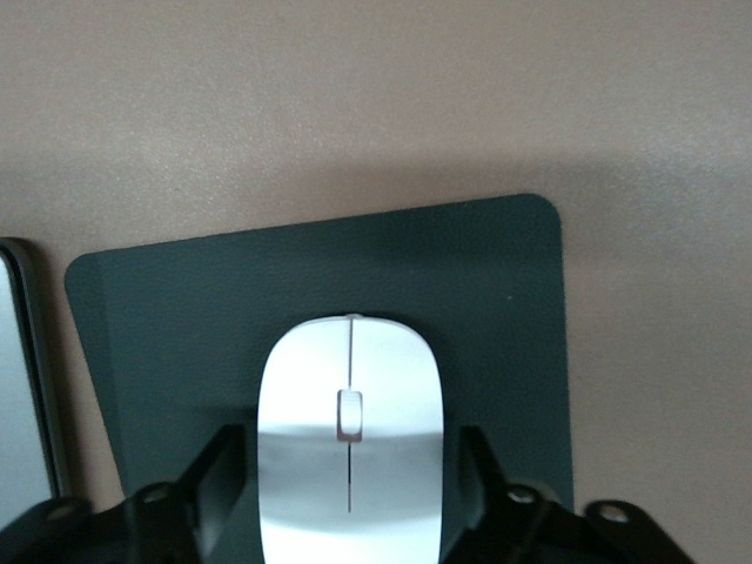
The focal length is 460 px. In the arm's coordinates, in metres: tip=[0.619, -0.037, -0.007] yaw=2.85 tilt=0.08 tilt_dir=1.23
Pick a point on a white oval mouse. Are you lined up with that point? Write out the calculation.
White oval mouse: at (350, 410)
Spot straight below the gripper: (351, 459)
Error right in the picture ≈ 0.003 m
Error up in the picture ≈ 0.029 m
Picture right, in the arm's axes = (cos(yaw), sin(yaw)) = (cos(2.85), sin(2.85)) = (-0.958, 0.287)
Picture up, in the arm's axes = (-sin(yaw), cos(yaw)) = (-0.287, -0.958)
Move = error right * picture right + error up * picture up = 0.003 * (-0.958, 0.287) + 0.029 * (-0.287, -0.958) = (-0.011, -0.027) m
Target = tip + move = (0.619, -0.037) + (-0.011, -0.027) = (0.608, -0.064) m
Length of the move = sqrt((-0.011)^2 + (-0.027)^2) = 0.029 m
Lined up (within 0.02 m)? 0.029 >= 0.02, so no
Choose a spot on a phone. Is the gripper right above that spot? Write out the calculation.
Phone: at (32, 461)
Spot straight below the gripper: (351, 459)
Error right in the picture ≈ -0.104 m
Error up in the picture ≈ 0.009 m
Picture right, in the arm's axes = (cos(yaw), sin(yaw)) = (cos(2.85), sin(2.85)) = (-0.958, 0.287)
Picture up, in the arm's axes = (-sin(yaw), cos(yaw)) = (-0.287, -0.958)
Move = error right * picture right + error up * picture up = -0.104 * (-0.958, 0.287) + 0.009 * (-0.287, -0.958) = (0.097, -0.038) m
Target = tip + move = (0.619, -0.037) + (0.097, -0.038) = (0.716, -0.075) m
Length of the move = sqrt(0.097^2 + (-0.038)^2) = 0.104 m
Lined up (within 0.02 m)? 0.104 >= 0.02, so no
